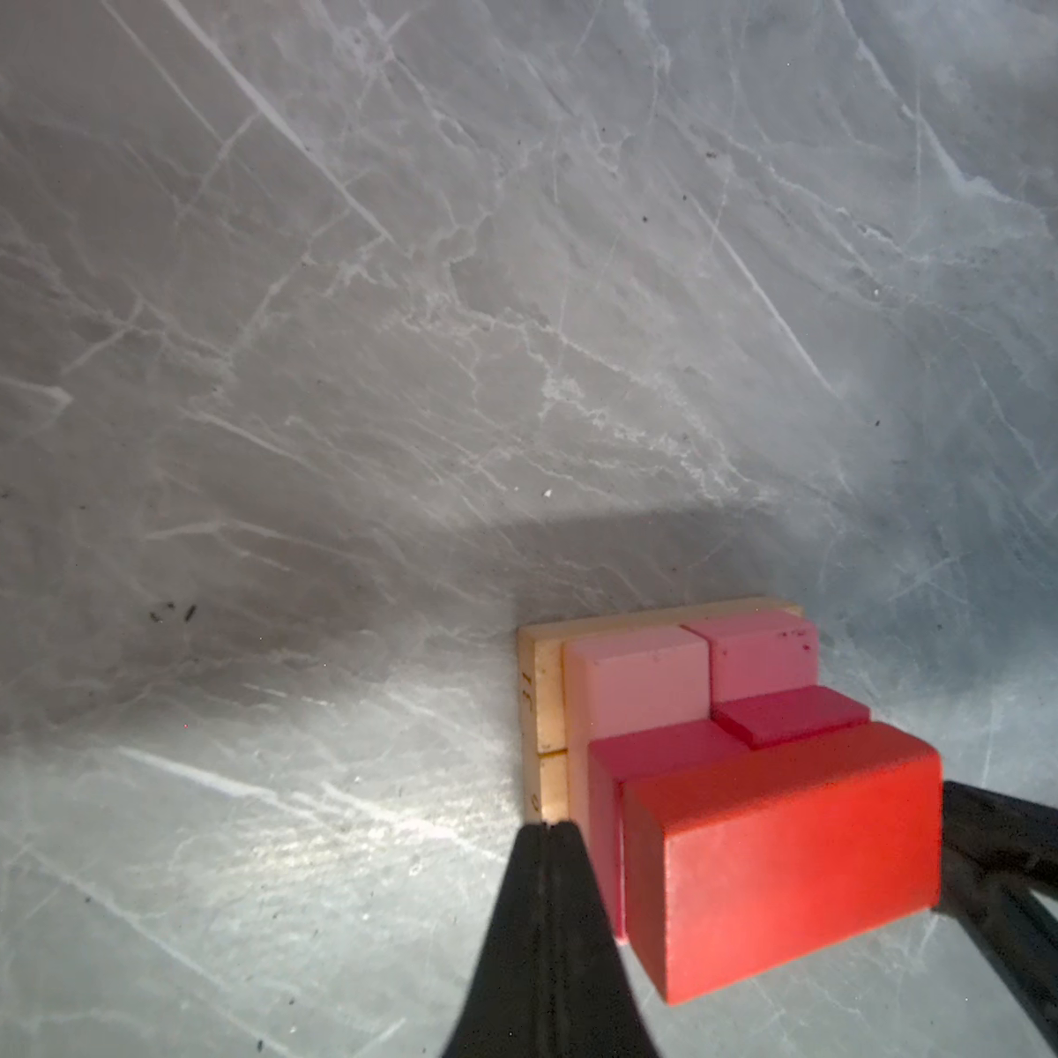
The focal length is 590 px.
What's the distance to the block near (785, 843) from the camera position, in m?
0.101 metres

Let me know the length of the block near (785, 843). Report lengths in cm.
6.2 centimetres

